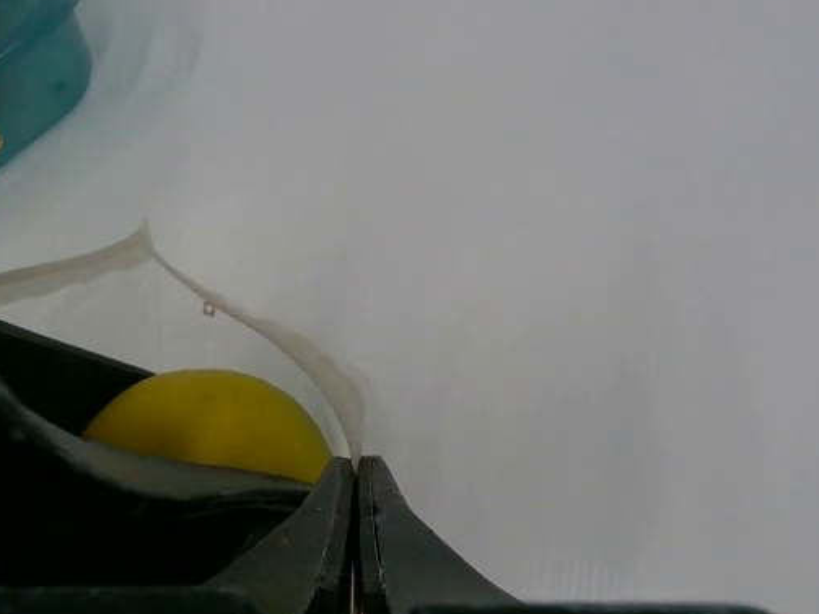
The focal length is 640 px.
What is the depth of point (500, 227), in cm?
38.8
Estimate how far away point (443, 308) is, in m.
0.373
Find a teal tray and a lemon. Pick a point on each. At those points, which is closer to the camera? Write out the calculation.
Teal tray: pixel (23, 77), depth ≈ 39.3 cm
Lemon: pixel (204, 417), depth ≈ 15.6 cm
Comparison: 15.6 < 39.3
Closer to the camera: lemon
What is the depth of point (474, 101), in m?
0.421
